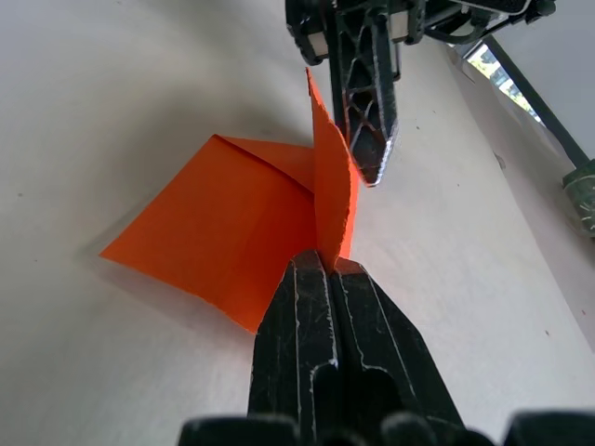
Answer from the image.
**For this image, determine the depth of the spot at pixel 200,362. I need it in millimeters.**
roughly 101 mm

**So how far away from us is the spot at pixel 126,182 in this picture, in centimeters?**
roughly 11.7 cm

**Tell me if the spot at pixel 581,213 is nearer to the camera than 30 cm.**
no

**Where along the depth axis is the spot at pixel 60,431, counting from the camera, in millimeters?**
roughly 77 mm

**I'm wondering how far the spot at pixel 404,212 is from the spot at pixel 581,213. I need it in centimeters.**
roughly 34.9 cm

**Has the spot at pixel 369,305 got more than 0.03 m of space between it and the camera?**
yes

